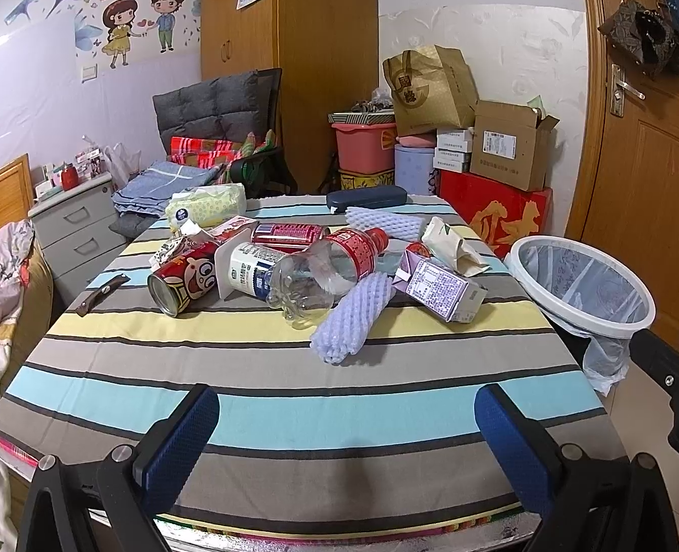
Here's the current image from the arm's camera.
[request] Depth of the tissue pack at pixel 205,205 from the viewer, in inches?
[reply] 18.6 inches
[request] For this image, determine the depth of the striped tablecloth at pixel 302,397. Measure in inches.
[reply] 8.0 inches
[request] Let me know the depth of the dark blue case at pixel 366,198. Measure in inches.
[reply] 20.6 inches
[request] Roughly how far is the crumpled beige wrapper at pixel 449,245 from the tissue pack at pixel 205,205 in the actual scene, in inches?
[reply] 15.0 inches
[request] The red cartoon can at pixel 183,278 and the crumpled beige wrapper at pixel 449,245: which of them is farther from the lens?
[reply] the crumpled beige wrapper
